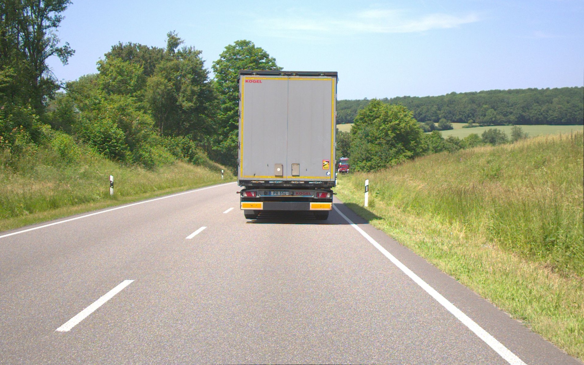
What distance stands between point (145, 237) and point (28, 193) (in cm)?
1250

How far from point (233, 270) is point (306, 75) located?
11688 millimetres

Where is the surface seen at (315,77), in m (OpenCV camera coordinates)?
(0.64, -2.53, 26.10)

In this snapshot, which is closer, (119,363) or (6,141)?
(119,363)

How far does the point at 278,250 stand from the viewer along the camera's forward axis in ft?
61.0

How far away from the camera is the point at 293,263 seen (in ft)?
53.6

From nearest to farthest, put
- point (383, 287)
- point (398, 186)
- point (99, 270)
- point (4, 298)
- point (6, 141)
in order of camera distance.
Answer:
point (4, 298) → point (383, 287) → point (99, 270) → point (6, 141) → point (398, 186)

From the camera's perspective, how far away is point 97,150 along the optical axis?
62441 mm

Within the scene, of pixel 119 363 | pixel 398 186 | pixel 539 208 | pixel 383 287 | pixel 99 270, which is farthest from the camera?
pixel 398 186

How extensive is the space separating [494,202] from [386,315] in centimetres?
1373

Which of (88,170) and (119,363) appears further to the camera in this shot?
(88,170)

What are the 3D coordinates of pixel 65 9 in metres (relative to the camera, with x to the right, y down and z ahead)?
(-15.34, -11.50, 71.13)

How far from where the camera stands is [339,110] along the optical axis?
25.8 m

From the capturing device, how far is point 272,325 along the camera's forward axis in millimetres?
9944

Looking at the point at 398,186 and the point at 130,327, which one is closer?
the point at 130,327

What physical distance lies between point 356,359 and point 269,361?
69 centimetres

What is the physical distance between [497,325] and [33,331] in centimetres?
438

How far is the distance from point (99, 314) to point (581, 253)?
7.59 metres

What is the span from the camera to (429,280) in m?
14.0

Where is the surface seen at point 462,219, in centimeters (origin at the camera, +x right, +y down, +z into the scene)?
(428, 100, 2586)

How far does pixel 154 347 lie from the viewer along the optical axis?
871cm

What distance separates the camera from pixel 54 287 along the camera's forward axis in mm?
12695

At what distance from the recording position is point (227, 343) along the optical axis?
887 cm
